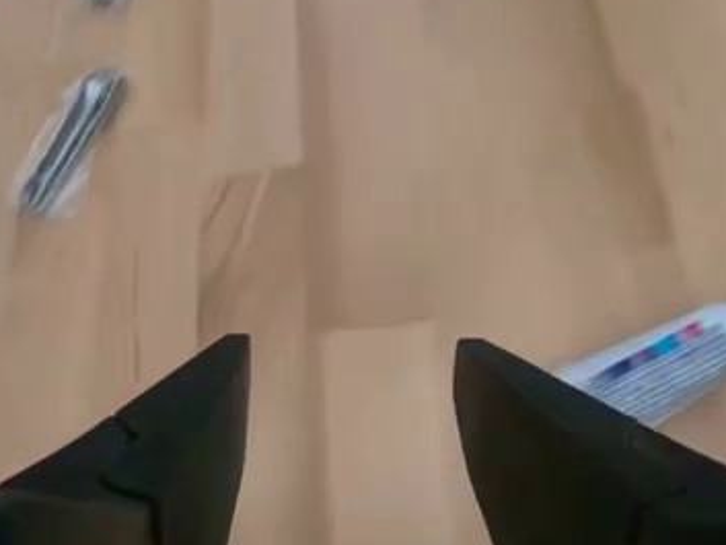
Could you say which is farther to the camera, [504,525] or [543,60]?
[543,60]

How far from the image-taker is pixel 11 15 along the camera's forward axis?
357 millimetres

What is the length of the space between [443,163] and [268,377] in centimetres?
11.3

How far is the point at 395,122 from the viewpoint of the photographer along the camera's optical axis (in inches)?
11.55

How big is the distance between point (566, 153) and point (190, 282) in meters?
0.163

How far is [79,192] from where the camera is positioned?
30.1 centimetres

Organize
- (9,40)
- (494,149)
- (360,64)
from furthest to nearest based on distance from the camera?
(9,40) → (360,64) → (494,149)

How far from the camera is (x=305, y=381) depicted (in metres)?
0.252

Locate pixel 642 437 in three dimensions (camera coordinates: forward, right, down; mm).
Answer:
(74, 29, 17)

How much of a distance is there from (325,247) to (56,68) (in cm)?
18.6

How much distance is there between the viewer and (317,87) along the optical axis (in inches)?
12.07

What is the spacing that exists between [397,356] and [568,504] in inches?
7.04

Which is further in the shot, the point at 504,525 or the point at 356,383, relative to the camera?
the point at 356,383

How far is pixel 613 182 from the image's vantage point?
26.9 centimetres

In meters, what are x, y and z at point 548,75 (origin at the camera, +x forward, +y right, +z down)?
(0.293, 0.079, -0.085)

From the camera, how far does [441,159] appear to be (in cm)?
28.3

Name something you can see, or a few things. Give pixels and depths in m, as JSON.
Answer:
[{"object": "toothpaste tube", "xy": [679, 360], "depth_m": 0.220}]

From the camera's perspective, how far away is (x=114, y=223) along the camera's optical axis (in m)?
0.291
